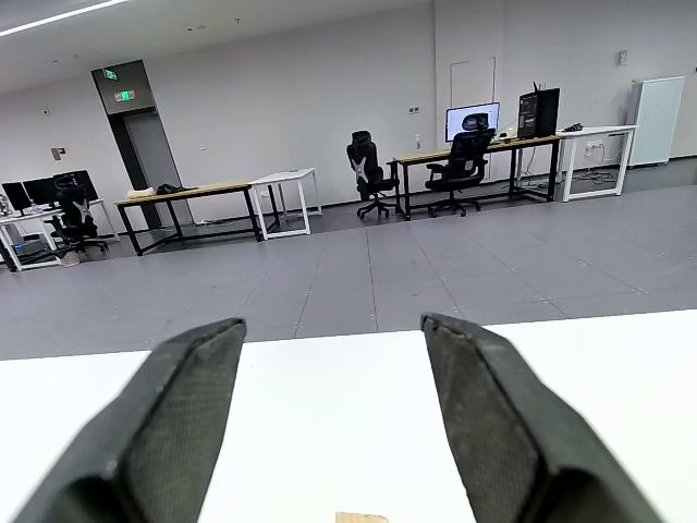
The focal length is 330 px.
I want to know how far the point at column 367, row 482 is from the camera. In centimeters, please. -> 24.9cm
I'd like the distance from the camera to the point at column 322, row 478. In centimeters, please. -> 25.9cm
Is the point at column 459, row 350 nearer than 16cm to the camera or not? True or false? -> true
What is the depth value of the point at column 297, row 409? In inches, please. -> 12.9in
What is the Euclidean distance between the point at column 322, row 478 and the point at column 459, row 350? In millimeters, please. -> 229mm
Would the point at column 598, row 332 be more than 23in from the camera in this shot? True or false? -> false
